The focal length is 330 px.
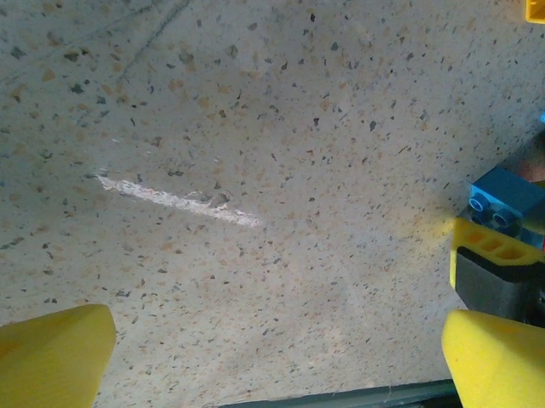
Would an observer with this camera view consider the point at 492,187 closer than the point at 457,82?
No

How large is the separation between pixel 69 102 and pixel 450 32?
13.6 centimetres

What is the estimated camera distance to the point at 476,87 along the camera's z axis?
0.492 feet

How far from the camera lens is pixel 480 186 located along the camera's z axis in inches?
7.36

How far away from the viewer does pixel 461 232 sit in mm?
188

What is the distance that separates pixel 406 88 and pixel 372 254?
3.66 inches

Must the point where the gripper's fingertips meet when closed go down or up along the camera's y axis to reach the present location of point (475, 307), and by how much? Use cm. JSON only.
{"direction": "down", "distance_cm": 2.3}

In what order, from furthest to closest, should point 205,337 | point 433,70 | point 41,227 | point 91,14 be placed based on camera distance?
point 205,337, point 433,70, point 41,227, point 91,14

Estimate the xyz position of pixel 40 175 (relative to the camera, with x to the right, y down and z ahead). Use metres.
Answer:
(-0.068, -0.008, 0.097)

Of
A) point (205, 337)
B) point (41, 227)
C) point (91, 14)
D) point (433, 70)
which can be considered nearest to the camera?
point (91, 14)

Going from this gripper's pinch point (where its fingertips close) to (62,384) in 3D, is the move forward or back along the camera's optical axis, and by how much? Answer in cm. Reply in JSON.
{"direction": "back", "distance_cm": 2.0}

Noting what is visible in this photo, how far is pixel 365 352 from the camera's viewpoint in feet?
0.842

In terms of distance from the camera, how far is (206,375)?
186 mm

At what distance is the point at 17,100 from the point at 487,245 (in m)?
0.205

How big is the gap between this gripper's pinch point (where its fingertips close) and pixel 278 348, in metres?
0.121

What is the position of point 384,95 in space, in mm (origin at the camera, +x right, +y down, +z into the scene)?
(45, -43, 131)

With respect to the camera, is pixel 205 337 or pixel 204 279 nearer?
pixel 204 279

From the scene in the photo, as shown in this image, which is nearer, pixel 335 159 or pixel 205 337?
pixel 335 159

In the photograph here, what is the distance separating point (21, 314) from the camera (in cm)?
11.9

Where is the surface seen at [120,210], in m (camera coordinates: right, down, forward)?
(-0.052, 0.002, 0.113)

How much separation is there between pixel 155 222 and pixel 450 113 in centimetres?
13.7

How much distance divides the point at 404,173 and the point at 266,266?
8.1 cm

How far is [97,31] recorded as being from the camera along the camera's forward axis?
0.084 metres

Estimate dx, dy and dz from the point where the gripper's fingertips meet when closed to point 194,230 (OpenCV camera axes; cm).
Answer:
(-3.2, -2.4, 3.7)

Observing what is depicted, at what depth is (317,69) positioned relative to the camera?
0.114 metres

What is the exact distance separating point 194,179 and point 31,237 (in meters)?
0.055

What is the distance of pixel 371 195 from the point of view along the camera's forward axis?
161 millimetres
